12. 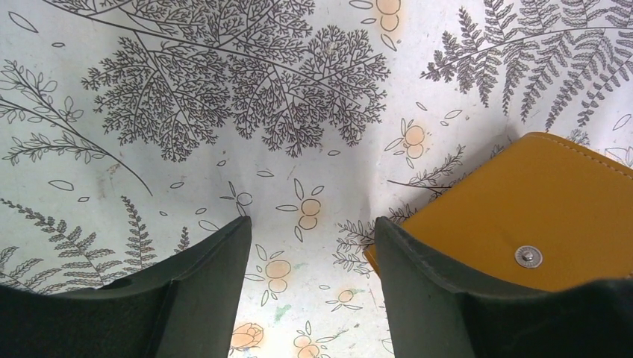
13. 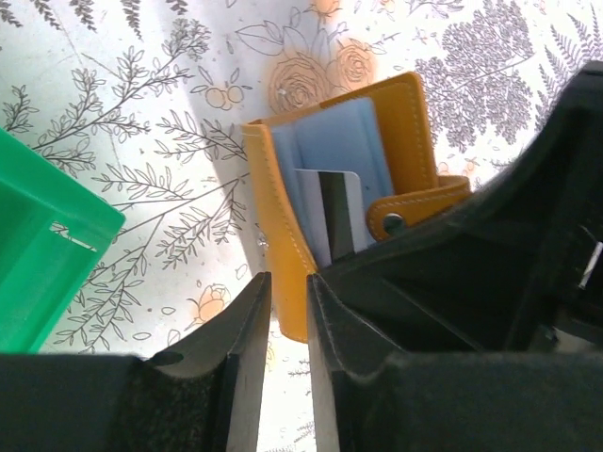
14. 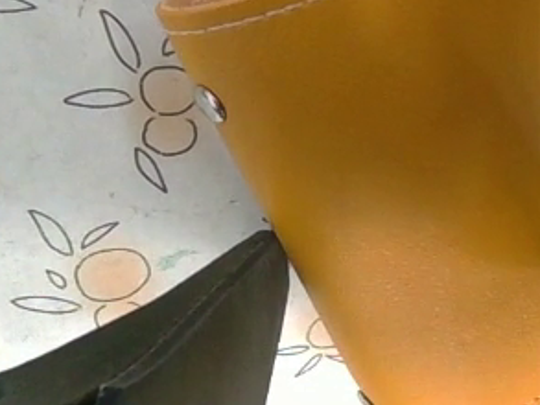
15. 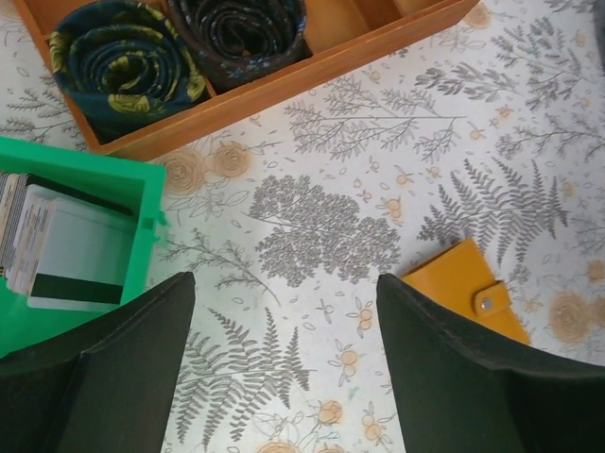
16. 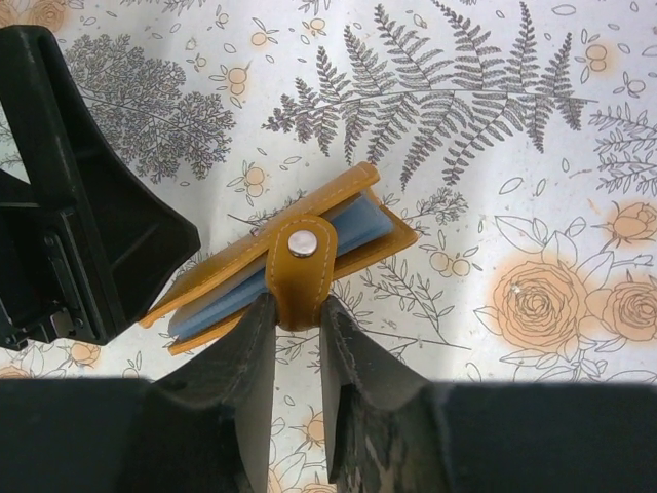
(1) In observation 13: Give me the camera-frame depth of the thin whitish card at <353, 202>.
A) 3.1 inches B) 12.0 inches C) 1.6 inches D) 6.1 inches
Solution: D)
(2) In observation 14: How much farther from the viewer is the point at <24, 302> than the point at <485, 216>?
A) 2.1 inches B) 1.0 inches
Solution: B)
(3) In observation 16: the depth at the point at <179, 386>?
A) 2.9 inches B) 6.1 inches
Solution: A)
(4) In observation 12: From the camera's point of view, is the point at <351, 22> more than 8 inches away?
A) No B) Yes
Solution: A)
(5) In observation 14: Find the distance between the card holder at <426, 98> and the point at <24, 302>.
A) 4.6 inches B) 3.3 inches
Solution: B)
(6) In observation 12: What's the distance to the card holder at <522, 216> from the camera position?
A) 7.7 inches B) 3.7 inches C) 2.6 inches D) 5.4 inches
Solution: D)
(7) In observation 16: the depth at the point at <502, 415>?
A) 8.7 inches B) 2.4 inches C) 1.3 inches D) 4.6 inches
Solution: C)
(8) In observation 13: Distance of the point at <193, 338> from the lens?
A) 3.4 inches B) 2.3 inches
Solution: A)
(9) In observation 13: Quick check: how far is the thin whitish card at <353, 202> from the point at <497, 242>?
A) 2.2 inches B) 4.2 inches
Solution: A)
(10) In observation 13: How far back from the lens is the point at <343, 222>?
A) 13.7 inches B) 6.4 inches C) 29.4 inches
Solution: B)
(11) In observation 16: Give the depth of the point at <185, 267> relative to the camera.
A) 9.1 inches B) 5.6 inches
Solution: A)
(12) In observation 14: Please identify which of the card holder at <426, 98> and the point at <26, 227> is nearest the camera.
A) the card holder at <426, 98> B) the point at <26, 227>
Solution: A)
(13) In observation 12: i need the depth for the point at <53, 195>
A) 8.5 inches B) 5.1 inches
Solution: B)
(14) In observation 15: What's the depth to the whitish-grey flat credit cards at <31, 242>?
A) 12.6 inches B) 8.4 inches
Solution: B)
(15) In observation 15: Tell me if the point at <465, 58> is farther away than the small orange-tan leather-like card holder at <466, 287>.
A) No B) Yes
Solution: B)
